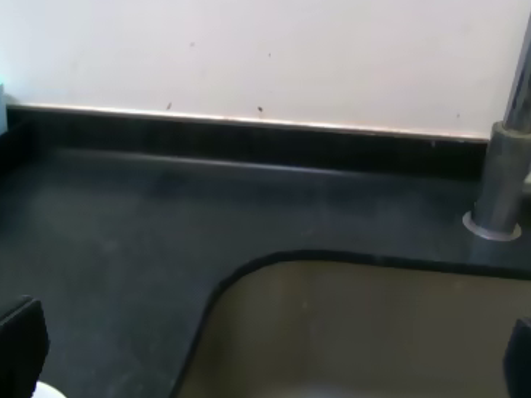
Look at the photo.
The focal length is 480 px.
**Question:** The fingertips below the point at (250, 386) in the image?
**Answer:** No.

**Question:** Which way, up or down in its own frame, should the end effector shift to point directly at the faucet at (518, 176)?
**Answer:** In the gripper's frame, pointing straight at the faucet at (518, 176) requires the gripper to move down.

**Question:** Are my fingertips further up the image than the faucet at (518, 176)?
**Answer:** No.

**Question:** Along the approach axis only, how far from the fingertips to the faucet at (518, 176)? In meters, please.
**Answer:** 0.249 m in the pointing direction.

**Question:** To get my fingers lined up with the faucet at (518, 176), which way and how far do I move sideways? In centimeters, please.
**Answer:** 18.1 cm right to line up with the faucet at (518, 176).

